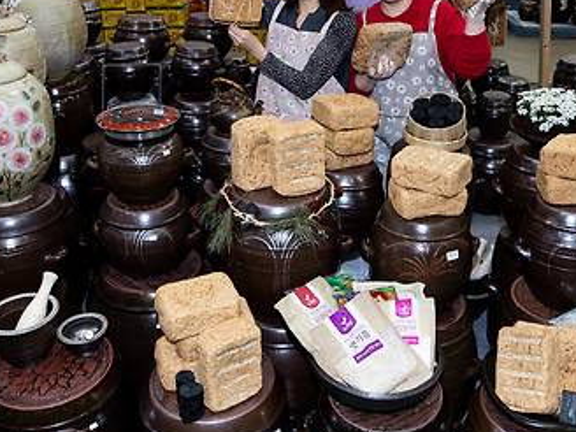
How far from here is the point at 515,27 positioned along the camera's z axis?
885 cm

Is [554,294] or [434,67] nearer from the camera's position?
[554,294]

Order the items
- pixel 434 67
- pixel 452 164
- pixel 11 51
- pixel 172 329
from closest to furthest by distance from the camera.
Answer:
pixel 172 329
pixel 452 164
pixel 11 51
pixel 434 67

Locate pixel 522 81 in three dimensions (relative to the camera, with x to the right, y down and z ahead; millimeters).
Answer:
(1245, -715, 3671)

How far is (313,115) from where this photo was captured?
2573 mm

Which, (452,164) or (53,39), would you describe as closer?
(452,164)

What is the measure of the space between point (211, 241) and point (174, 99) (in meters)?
1.33

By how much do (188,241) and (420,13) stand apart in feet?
4.51

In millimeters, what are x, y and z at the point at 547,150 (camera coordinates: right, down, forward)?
(824, -210, 2191)

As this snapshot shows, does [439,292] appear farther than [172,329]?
Yes

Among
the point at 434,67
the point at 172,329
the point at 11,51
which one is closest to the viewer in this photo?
the point at 172,329

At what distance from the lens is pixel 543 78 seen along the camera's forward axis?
408 cm

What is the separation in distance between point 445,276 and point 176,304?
0.84m

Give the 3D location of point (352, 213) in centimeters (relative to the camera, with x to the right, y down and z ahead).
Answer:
(24, -1, 260)

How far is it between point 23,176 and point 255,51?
1060 mm

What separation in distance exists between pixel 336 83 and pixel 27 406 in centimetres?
165

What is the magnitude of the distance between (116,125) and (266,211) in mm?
597

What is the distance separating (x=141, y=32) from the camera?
3791mm

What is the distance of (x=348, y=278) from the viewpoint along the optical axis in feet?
6.83

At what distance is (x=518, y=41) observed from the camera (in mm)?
8575

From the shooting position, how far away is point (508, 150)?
3009 millimetres

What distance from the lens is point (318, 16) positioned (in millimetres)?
2796

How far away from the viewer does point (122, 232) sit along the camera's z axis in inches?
93.2
